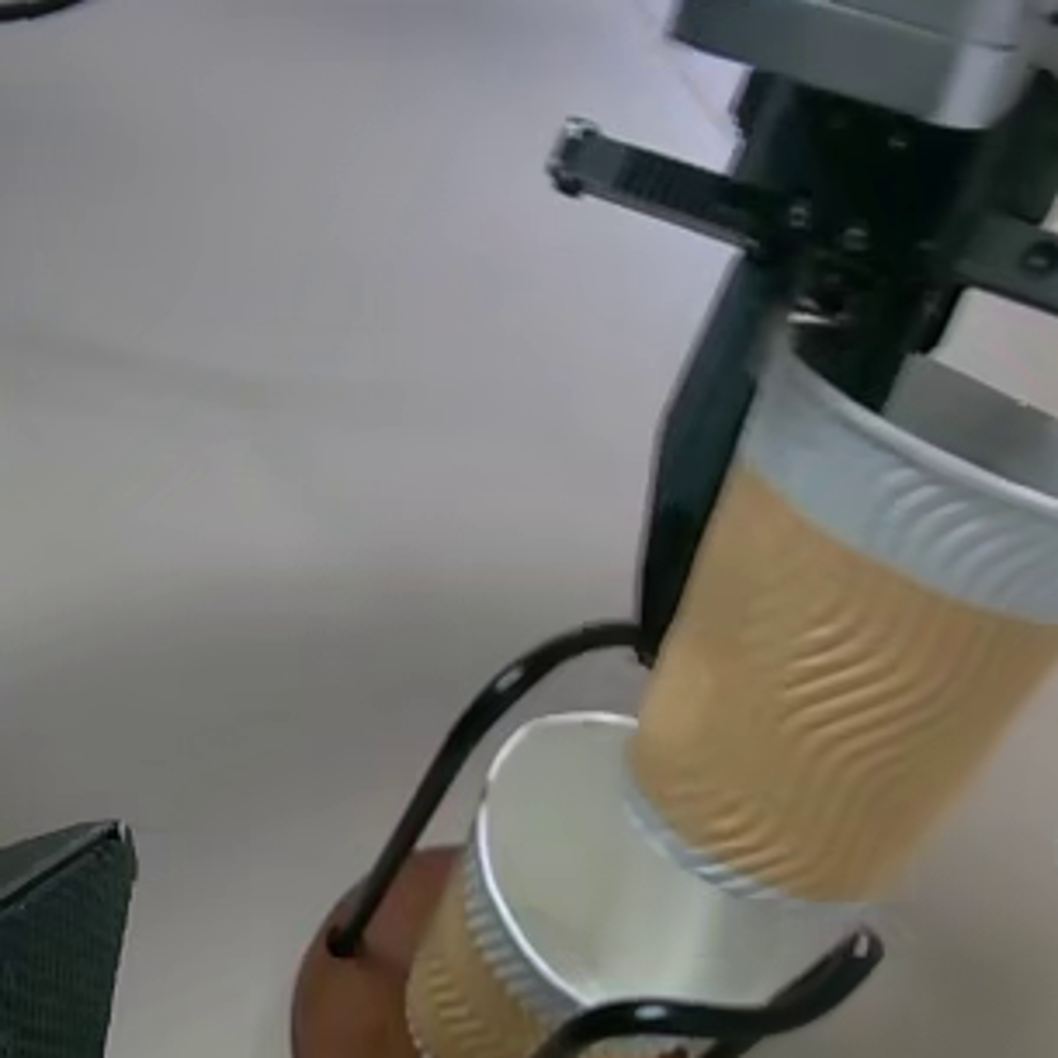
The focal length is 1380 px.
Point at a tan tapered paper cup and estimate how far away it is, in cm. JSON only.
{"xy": [907, 560], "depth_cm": 20.8}
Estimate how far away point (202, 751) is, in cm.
37.9
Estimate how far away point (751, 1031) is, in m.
0.242
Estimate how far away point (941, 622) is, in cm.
21.2
